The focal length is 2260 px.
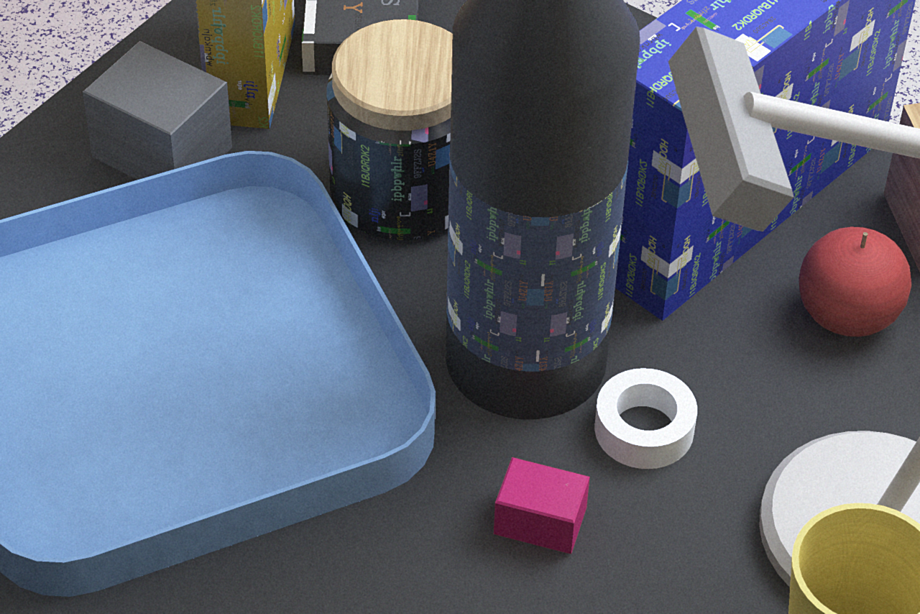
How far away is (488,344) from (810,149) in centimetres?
23.7

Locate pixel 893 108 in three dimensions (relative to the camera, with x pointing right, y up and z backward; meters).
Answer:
(0.458, 0.209, -2.388)

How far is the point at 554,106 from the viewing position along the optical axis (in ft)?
3.382

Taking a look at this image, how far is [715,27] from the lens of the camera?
117.5 centimetres

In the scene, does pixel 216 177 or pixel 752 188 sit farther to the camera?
pixel 216 177

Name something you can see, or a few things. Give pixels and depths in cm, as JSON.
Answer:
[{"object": "block", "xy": [541, 505], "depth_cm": 112.8}, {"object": "box", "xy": [155, 111], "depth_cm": 127.5}]

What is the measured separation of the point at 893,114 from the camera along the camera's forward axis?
2.382m

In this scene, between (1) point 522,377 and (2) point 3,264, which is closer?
(1) point 522,377

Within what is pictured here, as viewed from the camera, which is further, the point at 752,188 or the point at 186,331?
the point at 186,331

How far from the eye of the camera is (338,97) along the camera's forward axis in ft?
4.037

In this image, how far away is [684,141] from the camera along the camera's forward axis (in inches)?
45.10

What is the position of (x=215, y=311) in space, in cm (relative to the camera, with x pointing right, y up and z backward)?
(-13.4, -0.3, -124.4)

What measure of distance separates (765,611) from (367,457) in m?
0.220

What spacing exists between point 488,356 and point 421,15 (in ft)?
1.057

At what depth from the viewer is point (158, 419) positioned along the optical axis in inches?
46.96

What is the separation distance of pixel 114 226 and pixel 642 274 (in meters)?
0.301

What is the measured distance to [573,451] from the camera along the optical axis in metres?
1.188

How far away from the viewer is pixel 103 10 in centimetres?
246.9
